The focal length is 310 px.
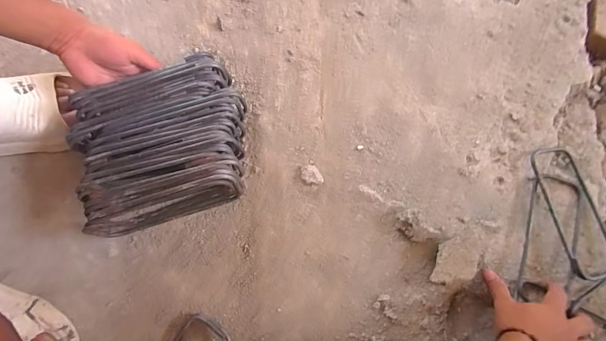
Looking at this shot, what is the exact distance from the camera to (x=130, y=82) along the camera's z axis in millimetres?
441

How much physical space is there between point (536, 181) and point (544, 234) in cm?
8.2

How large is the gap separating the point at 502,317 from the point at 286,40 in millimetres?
520

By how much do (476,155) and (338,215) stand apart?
0.243 meters

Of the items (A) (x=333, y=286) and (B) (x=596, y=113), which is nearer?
(A) (x=333, y=286)

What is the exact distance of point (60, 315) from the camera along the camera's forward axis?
1.500ft

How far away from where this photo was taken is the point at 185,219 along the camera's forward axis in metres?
0.487

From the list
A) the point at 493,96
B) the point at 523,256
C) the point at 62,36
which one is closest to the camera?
the point at 62,36

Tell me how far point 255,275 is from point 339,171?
205mm

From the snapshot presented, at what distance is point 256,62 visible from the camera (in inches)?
21.19

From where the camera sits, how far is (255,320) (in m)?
0.456

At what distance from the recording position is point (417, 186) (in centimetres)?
49.0

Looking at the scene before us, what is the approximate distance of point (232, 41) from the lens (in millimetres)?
548

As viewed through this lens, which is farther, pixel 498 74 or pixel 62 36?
pixel 498 74

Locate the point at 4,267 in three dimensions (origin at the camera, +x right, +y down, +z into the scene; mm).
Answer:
(-443, 144, 479)

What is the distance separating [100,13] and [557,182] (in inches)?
31.76

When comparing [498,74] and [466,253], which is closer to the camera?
[466,253]

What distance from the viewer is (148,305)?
46.3 centimetres

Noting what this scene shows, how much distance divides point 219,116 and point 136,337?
0.336m

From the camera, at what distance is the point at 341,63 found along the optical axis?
1.756 ft

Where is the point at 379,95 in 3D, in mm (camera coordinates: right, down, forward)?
(128, -124, 522)

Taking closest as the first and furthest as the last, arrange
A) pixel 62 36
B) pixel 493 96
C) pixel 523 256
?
1. pixel 62 36
2. pixel 523 256
3. pixel 493 96

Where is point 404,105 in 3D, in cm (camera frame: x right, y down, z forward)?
(16.9, -10.7, 51.7)
